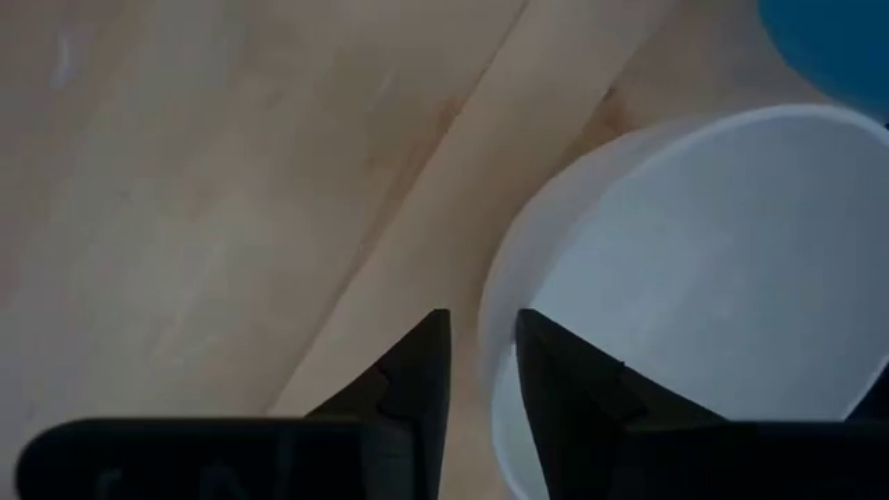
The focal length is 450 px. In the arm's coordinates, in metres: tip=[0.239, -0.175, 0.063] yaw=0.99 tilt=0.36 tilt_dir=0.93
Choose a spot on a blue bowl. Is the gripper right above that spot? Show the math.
Blue bowl: pixel (828, 34)
Spot straight below the gripper: (405, 237)
Error right in the image: about 0.137 m
Error up in the image: about 0.072 m
Image right, in the arm's axes = (cos(yaw), sin(yaw)) = (cos(0.99), sin(0.99)) = (0.549, 0.836)
Image up, in the arm's axes = (-sin(yaw), cos(yaw)) = (-0.836, 0.549)
Move = error right * image right + error up * image up = 0.137 * (0.549, 0.836) + 0.072 * (-0.836, 0.549) = (0.015, 0.154) m
Goal = tip + move = (0.239, -0.175) + (0.015, 0.154) = (0.254, -0.021) m
Length of the move = sqrt(0.015^2 + 0.154^2) = 0.155 m
Lined up (within 0.02 m)? 0.155 >= 0.02, so no
